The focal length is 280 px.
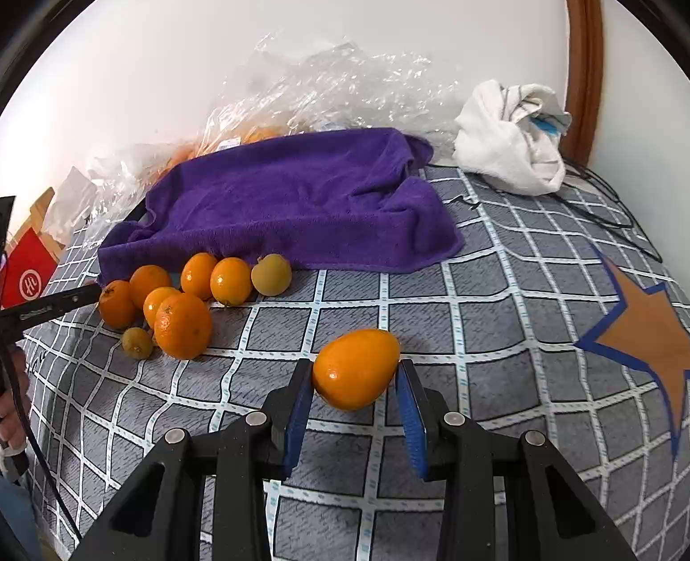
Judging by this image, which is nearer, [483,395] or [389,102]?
[483,395]

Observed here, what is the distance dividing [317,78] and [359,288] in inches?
15.44

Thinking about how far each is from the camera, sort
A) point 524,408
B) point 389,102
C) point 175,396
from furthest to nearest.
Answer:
1. point 389,102
2. point 175,396
3. point 524,408

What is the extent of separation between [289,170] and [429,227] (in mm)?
210

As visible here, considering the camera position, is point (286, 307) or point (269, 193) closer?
point (286, 307)

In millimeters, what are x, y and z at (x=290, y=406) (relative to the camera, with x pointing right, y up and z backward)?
(-17, -39, -78)

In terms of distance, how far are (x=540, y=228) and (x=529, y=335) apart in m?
0.128

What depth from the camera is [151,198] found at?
29.2cm

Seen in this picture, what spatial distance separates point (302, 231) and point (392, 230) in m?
0.059

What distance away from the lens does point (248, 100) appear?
385 mm

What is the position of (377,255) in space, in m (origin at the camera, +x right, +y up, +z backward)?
(0.021, 0.016, -0.180)

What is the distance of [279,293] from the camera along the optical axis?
0.591ft

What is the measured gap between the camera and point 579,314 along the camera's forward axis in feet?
0.431

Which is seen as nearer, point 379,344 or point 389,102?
point 379,344

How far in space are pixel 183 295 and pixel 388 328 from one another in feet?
0.416

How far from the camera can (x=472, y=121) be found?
0.826 ft

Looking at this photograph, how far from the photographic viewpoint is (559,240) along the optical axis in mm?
184

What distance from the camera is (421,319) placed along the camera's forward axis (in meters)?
0.152

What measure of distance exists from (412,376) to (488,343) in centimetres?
6.5

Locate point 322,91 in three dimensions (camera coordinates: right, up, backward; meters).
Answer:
(-0.038, 0.304, -0.365)

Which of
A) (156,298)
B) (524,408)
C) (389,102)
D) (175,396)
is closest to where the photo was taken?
(524,408)

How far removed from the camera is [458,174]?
0.863 feet

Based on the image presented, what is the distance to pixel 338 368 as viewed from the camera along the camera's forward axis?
0.334ft
